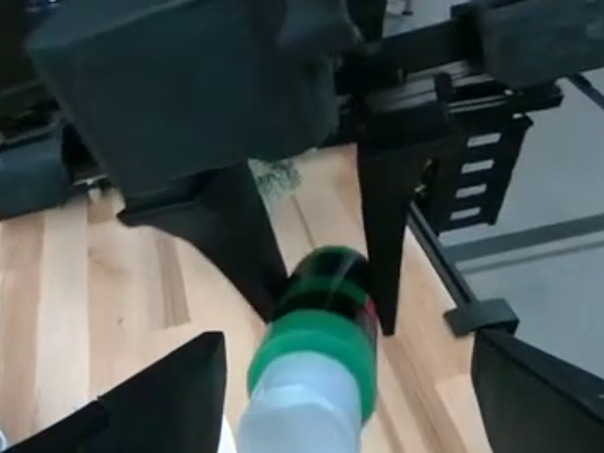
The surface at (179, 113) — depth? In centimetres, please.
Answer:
I'd say 9.8 cm.
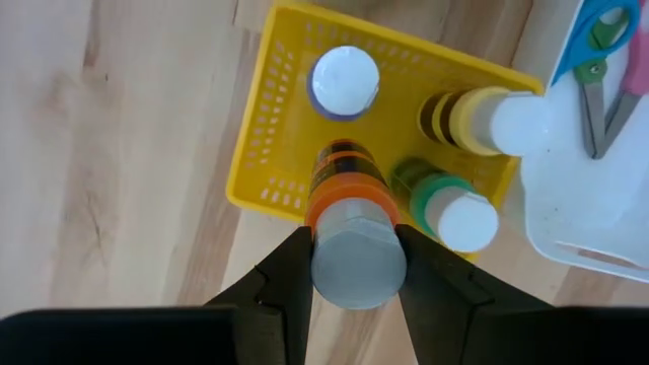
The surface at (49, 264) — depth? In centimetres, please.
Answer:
I'd say 25.6 cm.
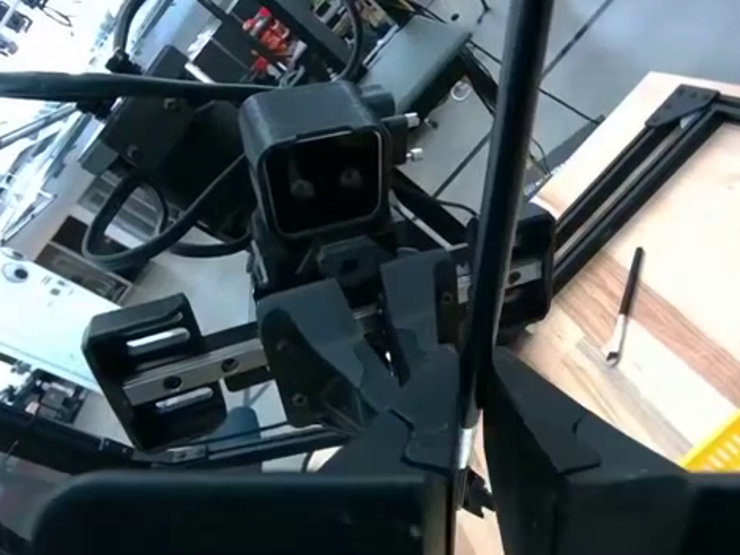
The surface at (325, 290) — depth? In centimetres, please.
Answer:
I'd say 18.4 cm.
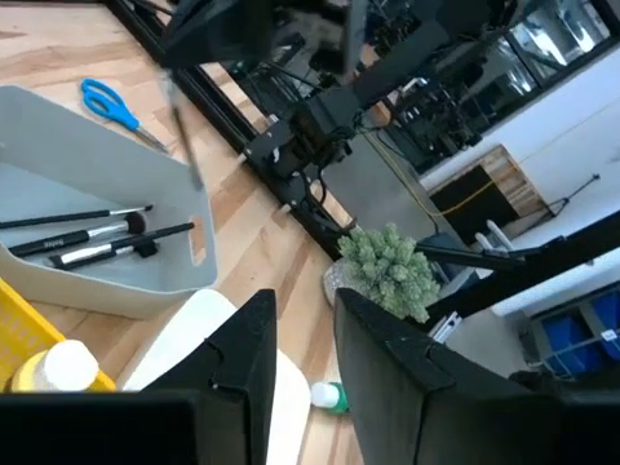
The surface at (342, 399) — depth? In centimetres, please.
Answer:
I'd say 48.3 cm.
